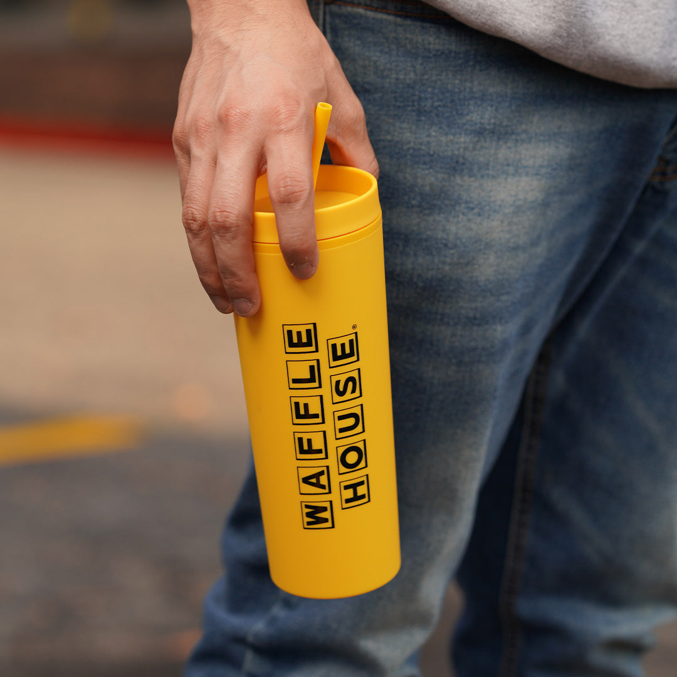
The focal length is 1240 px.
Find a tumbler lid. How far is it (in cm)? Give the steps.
Location: (331, 204)
Opposite edges: (254, 219), (377, 193)
Size in pixels = √((377 − 254)² + (219 − 193)²) = 126 px
Real size ≈ 6.3 cm
Distance = focal length × real size / size in pixels = 1240 × 6.3 / 126 = 62.0 cm
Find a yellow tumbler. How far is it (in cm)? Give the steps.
Location: (323, 396)
Opposite edges: (323, 135), (326, 595)
Size in pixels = √((326 − 323)² + (595 − 135)²) = 460 px
Real size ≈ 23.9 cm
Distance = focal length × real size / size in pixels = 1240 × 23.9 / 460 = 64.4 cm
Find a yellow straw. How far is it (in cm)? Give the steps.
Location: (320, 135)
Opposite edges: (313, 187), (323, 102)
Size in pixels = √((323 − 313)² + (187 − 102)²) = 86 px
Real size ≈ 4.2 cm
Distance = focal length × real size / size in pixels = 1240 × 4.2 / 86 = 60.6 cm
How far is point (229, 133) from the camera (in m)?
0.593
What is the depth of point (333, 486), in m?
0.653
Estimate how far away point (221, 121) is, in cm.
59.6
